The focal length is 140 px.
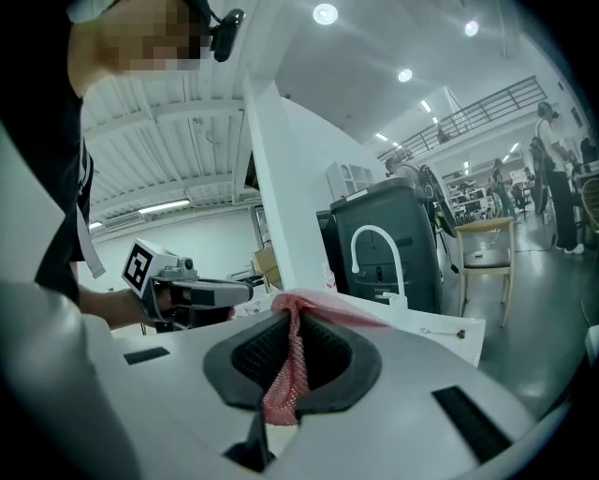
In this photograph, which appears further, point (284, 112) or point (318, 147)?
point (318, 147)

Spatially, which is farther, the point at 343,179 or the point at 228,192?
the point at 228,192

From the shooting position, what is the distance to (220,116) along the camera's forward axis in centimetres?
136.4

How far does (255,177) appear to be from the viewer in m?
2.968

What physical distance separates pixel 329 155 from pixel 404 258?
226.4cm

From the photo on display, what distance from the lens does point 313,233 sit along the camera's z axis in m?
0.834

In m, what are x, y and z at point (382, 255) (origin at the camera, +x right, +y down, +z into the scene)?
(0.480, 0.098, 0.733)

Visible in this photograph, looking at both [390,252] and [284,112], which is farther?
[284,112]

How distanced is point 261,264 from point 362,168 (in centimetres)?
252.6

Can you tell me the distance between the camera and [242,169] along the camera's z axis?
92.63 inches

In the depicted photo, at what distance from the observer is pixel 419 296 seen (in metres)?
0.595

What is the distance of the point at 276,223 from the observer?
2.737ft

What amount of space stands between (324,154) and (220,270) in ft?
10.503

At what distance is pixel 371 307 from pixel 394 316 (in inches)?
7.10

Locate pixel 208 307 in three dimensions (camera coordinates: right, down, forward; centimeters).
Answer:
(-11.4, 8.9, 15.2)

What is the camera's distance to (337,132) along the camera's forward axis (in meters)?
2.579

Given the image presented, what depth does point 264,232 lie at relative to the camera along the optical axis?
2511mm

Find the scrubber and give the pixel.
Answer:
(286,375)
